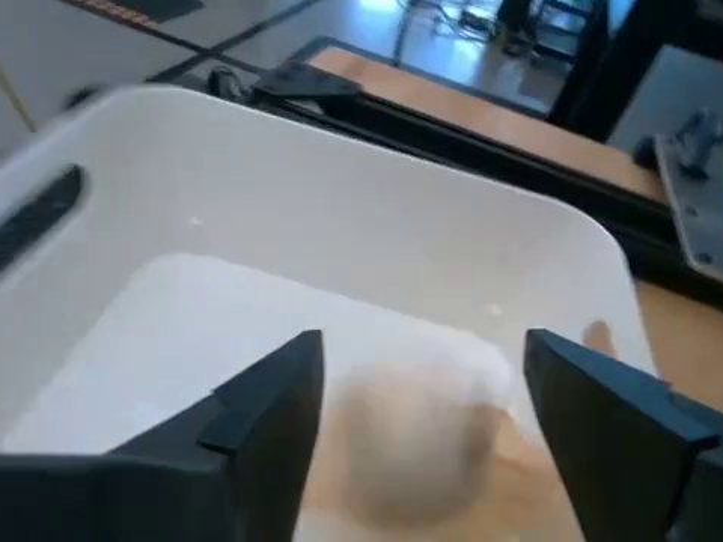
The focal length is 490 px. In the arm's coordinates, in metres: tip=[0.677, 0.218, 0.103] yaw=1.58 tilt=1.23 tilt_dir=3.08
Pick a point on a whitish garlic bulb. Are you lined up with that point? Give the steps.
Whitish garlic bulb: at (411, 429)
Spot straight below the gripper: (359, 517)
Offset right in the picture ≈ 0.019 m
Offset up in the picture ≈ 0.035 m
Picture right, in the arm's axes = (cos(yaw), sin(yaw)) = (cos(1.58), sin(1.58)) = (-0.009, 1.000)
Picture up, in the arm's axes = (-sin(yaw), cos(yaw)) = (-1.000, -0.009)
Move = offset right × picture right + offset up × picture up = 0.019 × (-0.009, 1.000) + 0.035 × (-1.000, -0.009) = (-0.035, 0.019) m
New position = tip + move = (0.677, 0.218) + (-0.035, 0.019) = (0.642, 0.237) m
Length of the move = √((-0.035)² + 0.019²) = 0.040 m
Lined up (within 0.02 m)? 0.040 ≥ 0.02, so no
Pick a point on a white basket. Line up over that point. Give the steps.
White basket: at (344, 143)
Spot straight below the gripper: (359, 517)
Offset right in the picture ≈ -0.024 m
Offset up in the picture ≈ 0.111 m
Picture right, in the arm's axes = (cos(yaw), sin(yaw)) = (cos(1.58), sin(1.58)) = (-0.009, 1.000)
Picture up, in the arm's axes = (-sin(yaw), cos(yaw)) = (-1.000, -0.009)
Move = offset right × picture right + offset up × picture up = -0.024 × (-0.009, 1.000) + 0.111 × (-1.000, -0.009) = (-0.111, -0.025) m
New position = tip + move = (0.677, 0.218) + (-0.111, -0.025) = (0.566, 0.193) m
Length of the move = √((-0.111)² + (-0.025)²) = 0.114 m
Lined up already (within 0.02 m)? 0.114 ≥ 0.02, so no
